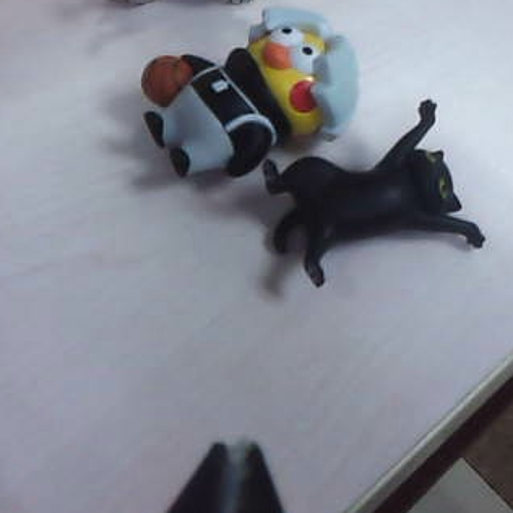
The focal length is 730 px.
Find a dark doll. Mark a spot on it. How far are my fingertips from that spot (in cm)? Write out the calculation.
Where the fingertips would meet: at (238, 469), depth: about 9.5 cm
Dark doll: at (406, 192), depth: about 19.7 cm
Ahead = object depth - fingertip depth = 19.7 - 9.5 = 10.2 cm
Right of the fingertips: about 3.5 cm
Down from the fingertips: about -3.3 cm
Straight-line distance = sqrt(ahead^2 + right^2 + down^2) = sqrt(10.2^2 + 3.5^2 + (-3.3)^2) = 11.3 cm
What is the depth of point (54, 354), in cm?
17.7
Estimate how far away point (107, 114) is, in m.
0.228
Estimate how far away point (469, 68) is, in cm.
25.3
